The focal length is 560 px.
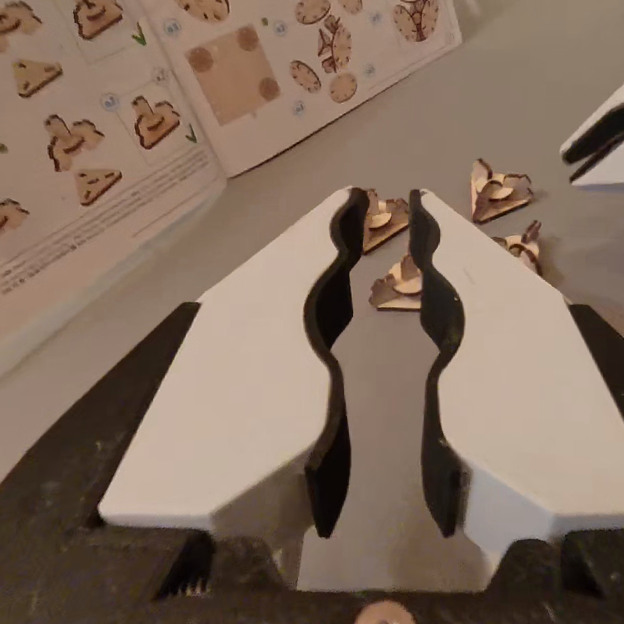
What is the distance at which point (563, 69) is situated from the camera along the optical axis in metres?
0.307

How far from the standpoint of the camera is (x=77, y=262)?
254mm

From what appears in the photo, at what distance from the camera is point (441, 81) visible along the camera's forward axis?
12.57 inches

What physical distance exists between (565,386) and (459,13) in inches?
14.41

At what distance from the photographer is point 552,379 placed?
0.079m

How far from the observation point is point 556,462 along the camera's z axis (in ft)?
0.225

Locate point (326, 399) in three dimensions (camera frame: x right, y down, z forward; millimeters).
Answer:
(3, 12, 80)

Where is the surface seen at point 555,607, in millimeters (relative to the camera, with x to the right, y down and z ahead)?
(23, 27, 53)

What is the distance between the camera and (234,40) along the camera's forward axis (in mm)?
267

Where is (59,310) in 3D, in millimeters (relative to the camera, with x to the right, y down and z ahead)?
(-105, -3, 263)

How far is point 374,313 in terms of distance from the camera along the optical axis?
231 mm

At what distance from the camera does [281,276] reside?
0.343 ft

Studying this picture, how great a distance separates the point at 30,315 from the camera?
0.248 metres
